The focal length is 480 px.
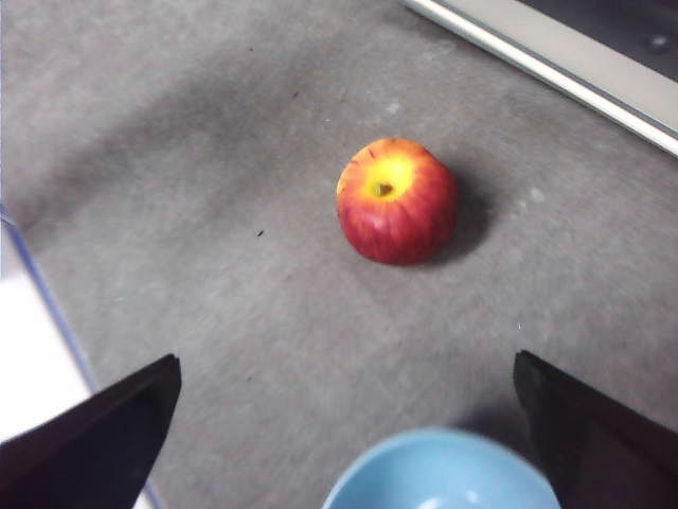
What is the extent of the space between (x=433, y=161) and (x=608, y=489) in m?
0.20

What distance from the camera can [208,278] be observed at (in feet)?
1.12

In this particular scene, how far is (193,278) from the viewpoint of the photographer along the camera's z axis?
0.34m

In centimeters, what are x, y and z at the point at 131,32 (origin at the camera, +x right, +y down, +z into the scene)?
(-21.0, -21.5, 46.7)

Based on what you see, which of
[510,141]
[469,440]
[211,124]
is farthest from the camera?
[211,124]

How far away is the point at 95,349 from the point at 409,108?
0.28 metres

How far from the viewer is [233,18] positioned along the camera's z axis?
1.436ft

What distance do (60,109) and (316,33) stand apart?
0.25 m

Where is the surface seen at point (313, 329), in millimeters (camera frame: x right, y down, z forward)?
(-22, 49, 307)

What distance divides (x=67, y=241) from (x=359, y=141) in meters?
0.25

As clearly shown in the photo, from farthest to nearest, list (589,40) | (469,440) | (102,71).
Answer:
(102,71), (589,40), (469,440)

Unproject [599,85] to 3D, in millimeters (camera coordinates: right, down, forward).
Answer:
(146, -97, 278)

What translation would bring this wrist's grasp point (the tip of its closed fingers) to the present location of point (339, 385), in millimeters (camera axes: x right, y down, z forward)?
(-6, 51, 167)

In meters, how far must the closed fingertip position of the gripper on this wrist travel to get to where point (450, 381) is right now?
0.17

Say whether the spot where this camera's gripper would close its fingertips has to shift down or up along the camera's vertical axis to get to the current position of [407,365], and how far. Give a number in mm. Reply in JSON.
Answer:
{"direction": "down", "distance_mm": 37}

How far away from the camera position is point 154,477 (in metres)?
0.30

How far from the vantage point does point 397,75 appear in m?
0.37

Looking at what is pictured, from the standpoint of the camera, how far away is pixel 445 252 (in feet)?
1.00

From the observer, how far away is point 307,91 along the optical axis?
15.08 inches

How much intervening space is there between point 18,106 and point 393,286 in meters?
0.42

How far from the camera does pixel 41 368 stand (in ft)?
1.14

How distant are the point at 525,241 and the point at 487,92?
0.383 ft

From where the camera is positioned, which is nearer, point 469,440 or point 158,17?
point 469,440

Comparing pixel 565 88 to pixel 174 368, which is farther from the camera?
pixel 565 88

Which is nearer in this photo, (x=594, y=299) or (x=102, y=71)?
(x=594, y=299)

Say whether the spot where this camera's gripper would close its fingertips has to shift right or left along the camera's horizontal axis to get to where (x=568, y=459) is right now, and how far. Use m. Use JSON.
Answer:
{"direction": "right", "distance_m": 0.044}

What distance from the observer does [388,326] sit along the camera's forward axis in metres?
0.30
